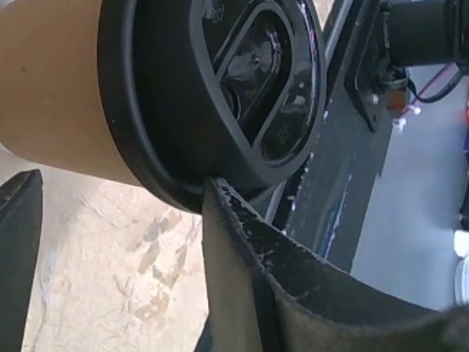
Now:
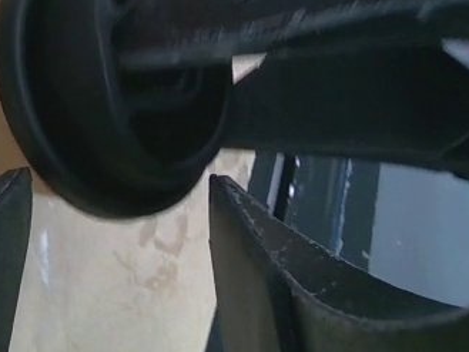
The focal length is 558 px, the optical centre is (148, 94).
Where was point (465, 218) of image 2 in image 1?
[425, 284]
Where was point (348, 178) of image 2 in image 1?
[335, 229]
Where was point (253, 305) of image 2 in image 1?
on the gripper
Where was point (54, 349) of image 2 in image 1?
out of view
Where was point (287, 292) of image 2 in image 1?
on the gripper
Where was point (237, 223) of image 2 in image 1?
on the gripper
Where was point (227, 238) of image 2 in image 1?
on the gripper
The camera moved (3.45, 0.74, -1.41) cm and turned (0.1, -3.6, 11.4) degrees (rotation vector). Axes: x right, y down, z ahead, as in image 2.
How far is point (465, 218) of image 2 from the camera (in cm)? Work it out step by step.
Same point in image 1: (425, 284)
Lens distortion: small
Corrected for the turn = (425, 284) rotated by (-0.1, 3.6, -11.4) degrees = (504, 228)
Parallax in x = 504 - 465 = 39 px
Pixels from centre = 504 - 148 = 356 px
Depth = (focal length * move right - pixels from centre * move ahead) / parallax = (558 * 3.45 - 356 * (-1.41)) / 39 = (1925.1 - (-501.96)) / 39 = 2427.06 / 39 = 62.2 cm
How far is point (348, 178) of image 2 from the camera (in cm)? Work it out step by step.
Same point in image 1: (335, 229)
Lens distortion: small
Corrected for the turn = (335, 229) rotated by (-0.1, 3.6, -11.4) degrees = (399, 189)
Parallax in x = 399 - 348 = 51 px
Pixels from centre = 399 - 148 = 251 px
Depth = (focal length * move right - pixels from centre * move ahead) / parallax = (558 * 3.45 - 251 * (-1.41)) / 51 = (1925.1 - (-353.91)) / 51 = 2279.01 / 51 = 44.7 cm
